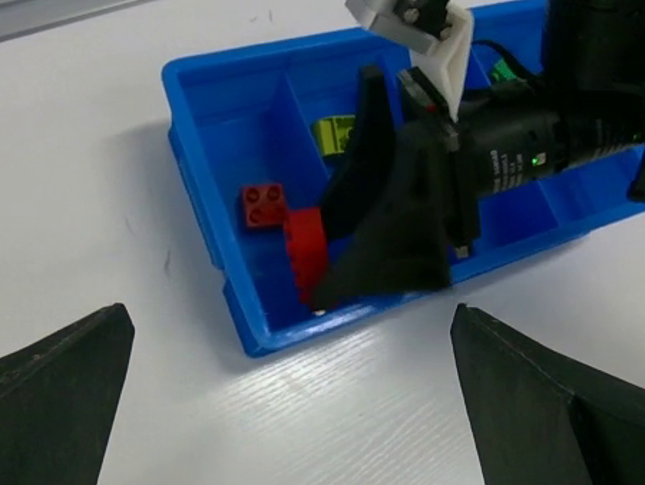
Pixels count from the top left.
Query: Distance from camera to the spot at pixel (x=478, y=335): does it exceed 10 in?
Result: Nope
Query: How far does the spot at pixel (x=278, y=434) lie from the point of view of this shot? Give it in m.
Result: 0.387 m
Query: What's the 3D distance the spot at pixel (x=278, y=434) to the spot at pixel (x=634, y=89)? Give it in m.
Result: 0.299 m
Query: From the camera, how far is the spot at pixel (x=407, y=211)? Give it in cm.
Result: 29.7 cm
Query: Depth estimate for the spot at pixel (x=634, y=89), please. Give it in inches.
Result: 11.0 in
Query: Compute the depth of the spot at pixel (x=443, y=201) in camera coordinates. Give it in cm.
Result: 29.1 cm
